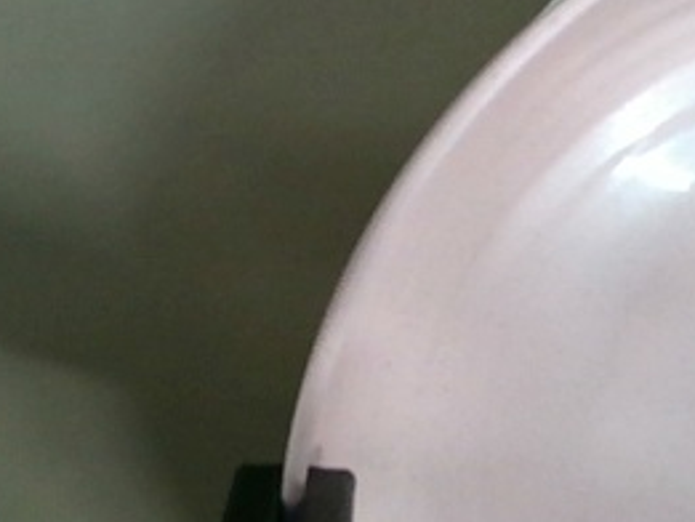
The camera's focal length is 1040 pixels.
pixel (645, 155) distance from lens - 19.0 cm
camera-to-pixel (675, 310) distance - 20.7 cm
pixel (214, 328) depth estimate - 22.2 cm
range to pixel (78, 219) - 20.9 cm
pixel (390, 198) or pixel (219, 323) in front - Pixel (390, 198)
